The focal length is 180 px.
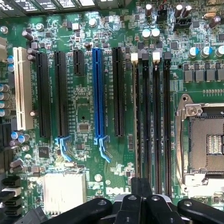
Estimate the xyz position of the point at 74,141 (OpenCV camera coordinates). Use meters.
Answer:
(-0.042, 0.032, 0.205)

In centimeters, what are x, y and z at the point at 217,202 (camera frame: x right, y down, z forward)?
(10.9, 9.4, 18.0)

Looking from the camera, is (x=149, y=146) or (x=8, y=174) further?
(x=8, y=174)

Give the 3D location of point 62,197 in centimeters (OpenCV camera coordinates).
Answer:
(-5.4, 9.2, 20.1)

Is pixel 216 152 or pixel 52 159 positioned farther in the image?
pixel 52 159

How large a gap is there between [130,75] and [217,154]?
0.392 feet

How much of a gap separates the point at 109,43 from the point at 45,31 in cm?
7.4

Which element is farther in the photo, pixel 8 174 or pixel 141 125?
pixel 8 174

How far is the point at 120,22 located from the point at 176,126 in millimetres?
122

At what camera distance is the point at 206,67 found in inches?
6.97

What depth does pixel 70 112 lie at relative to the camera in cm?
20.5

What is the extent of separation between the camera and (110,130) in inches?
7.80

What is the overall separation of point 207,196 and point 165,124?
8.7 centimetres

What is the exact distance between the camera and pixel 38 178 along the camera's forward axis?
214mm

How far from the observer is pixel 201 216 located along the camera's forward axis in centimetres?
7.9

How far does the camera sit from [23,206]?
0.218 metres

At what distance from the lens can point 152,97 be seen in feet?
0.615

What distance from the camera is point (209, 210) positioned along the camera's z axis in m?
0.082

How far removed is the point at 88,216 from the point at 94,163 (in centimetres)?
12.1

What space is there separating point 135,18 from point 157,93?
8.1cm

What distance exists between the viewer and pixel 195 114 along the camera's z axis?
6.95 inches
